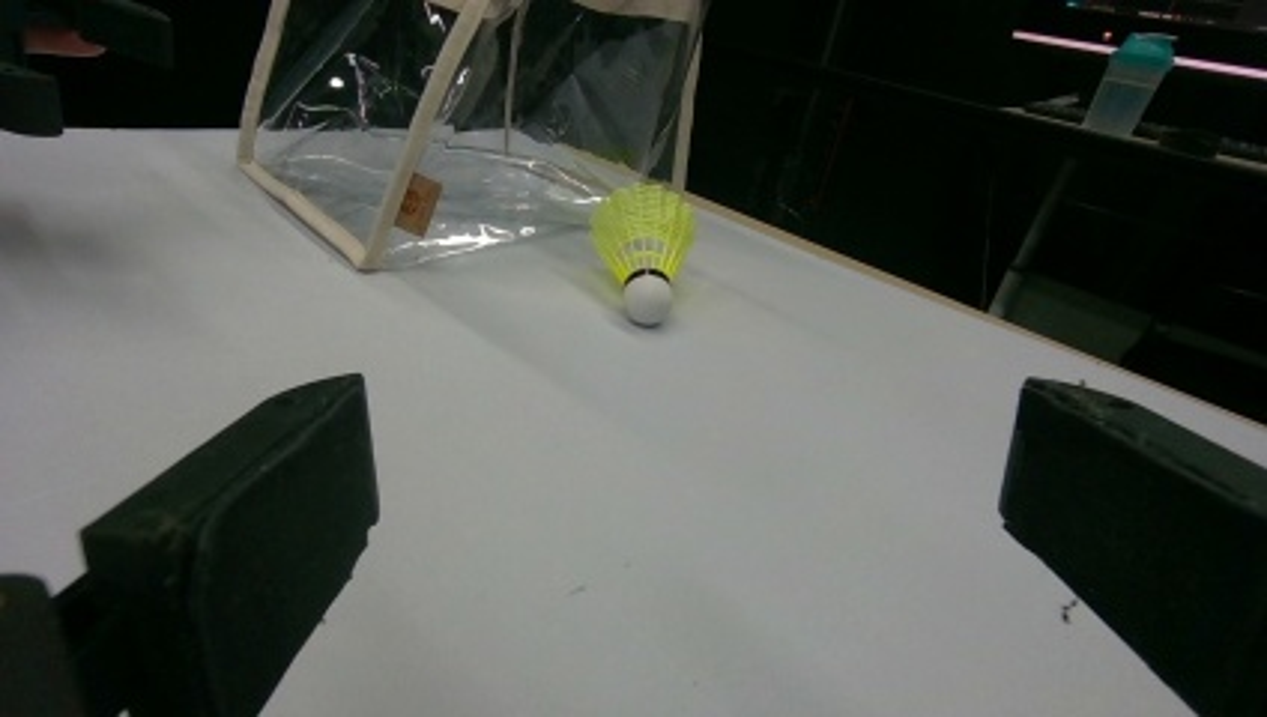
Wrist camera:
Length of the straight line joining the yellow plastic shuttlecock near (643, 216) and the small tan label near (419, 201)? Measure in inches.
4.8 in
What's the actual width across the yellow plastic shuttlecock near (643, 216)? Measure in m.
0.050 m
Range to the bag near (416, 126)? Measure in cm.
34.1 cm
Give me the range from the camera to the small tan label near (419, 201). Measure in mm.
350 mm
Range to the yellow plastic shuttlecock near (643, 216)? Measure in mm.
369 mm
